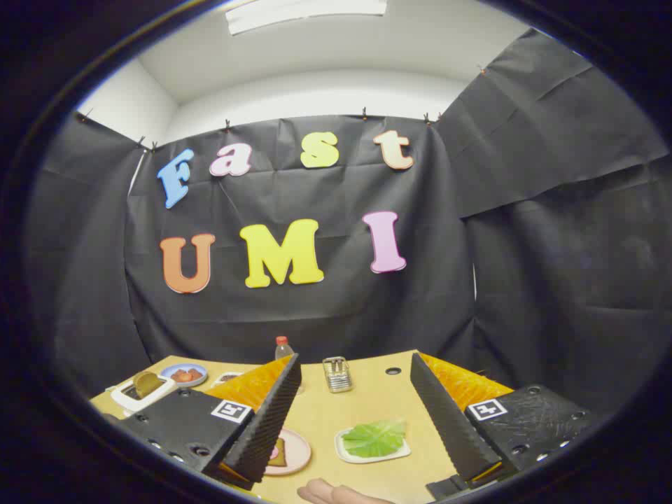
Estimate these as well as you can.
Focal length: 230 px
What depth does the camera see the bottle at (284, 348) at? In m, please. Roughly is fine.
0.57 m
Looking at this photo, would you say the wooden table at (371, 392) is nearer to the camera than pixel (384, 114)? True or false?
true
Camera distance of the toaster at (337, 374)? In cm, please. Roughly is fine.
60 cm
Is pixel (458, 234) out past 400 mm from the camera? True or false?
true
